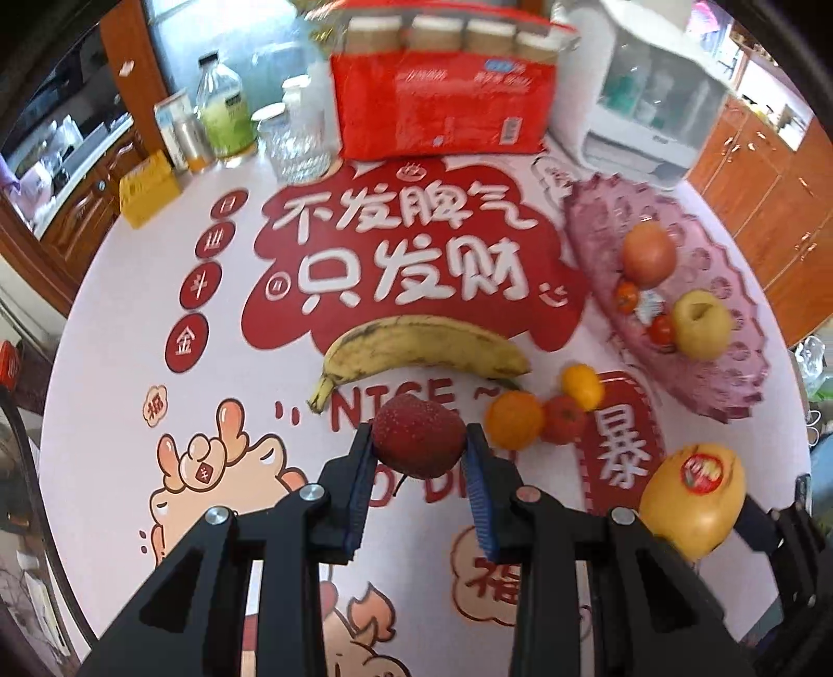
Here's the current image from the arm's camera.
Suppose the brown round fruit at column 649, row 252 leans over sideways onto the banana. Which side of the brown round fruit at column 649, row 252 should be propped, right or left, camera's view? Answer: left
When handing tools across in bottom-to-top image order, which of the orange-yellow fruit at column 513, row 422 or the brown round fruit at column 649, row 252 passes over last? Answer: the brown round fruit
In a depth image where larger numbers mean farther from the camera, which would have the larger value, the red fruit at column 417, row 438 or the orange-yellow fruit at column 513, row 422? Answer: the orange-yellow fruit
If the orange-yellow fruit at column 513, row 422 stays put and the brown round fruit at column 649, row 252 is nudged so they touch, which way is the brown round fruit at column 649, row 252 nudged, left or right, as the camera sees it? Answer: left
